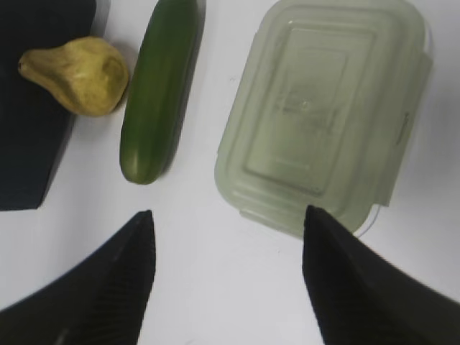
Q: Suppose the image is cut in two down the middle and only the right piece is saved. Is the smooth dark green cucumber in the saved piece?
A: no
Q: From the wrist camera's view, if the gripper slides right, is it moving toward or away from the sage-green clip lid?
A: toward
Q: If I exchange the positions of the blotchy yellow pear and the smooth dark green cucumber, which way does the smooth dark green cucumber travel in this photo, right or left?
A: left
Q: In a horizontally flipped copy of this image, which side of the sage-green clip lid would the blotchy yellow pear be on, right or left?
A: right
